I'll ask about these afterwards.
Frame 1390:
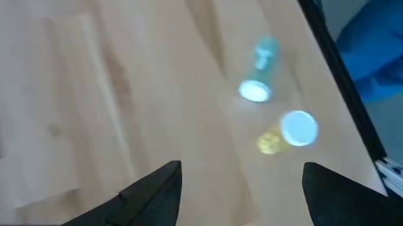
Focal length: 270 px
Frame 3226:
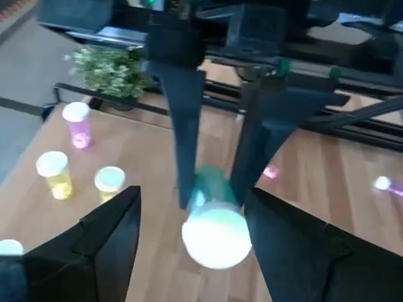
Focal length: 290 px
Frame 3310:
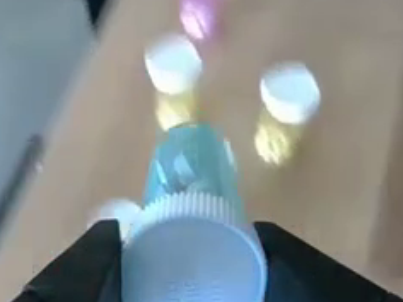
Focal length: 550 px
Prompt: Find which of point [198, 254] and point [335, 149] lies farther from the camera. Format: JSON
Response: {"result": "point [335, 149]"}

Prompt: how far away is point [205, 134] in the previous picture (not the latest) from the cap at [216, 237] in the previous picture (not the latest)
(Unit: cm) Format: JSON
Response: {"result_cm": 50}

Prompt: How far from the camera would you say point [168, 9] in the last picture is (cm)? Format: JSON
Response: {"result_cm": 38}

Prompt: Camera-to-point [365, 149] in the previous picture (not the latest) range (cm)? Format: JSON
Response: {"result_cm": 68}

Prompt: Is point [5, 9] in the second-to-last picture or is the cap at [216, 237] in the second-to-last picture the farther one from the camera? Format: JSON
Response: {"result": "point [5, 9] in the second-to-last picture"}

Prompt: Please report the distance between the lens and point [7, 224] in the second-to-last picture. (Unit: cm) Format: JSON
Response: {"result_cm": 28}

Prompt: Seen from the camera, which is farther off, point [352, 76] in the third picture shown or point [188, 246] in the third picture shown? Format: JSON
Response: {"result": "point [352, 76] in the third picture shown"}

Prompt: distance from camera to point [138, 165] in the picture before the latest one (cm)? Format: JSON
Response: {"result_cm": 36}

